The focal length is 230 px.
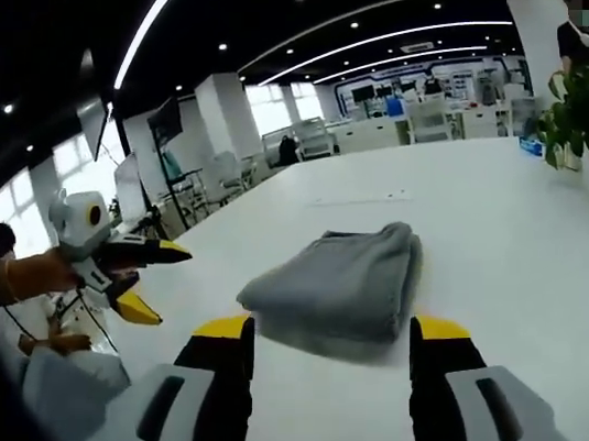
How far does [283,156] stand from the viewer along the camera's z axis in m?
2.955

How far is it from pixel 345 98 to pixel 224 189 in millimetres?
4395

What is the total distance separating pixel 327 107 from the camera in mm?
5691

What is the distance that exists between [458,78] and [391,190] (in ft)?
20.872

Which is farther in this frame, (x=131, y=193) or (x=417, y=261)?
(x=131, y=193)

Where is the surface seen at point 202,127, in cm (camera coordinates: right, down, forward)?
(-221.3, -213.7, 481.8)

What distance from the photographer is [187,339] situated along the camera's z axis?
0.290 m

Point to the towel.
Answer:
[340,284]

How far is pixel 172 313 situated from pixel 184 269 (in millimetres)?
167

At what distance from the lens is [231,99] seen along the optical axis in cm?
421.2

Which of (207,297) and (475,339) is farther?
(207,297)

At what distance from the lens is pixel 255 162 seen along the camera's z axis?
3.623 meters

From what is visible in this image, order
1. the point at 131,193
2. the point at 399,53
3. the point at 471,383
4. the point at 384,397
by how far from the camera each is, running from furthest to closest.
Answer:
1. the point at 399,53
2. the point at 131,193
3. the point at 384,397
4. the point at 471,383

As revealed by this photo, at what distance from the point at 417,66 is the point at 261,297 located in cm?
685.9

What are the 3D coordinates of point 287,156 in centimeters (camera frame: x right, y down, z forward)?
(-9.5, -82.0, 292.1)

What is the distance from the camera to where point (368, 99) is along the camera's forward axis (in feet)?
16.585

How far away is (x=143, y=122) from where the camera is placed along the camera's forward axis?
3.904 meters

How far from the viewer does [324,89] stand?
5.641 m
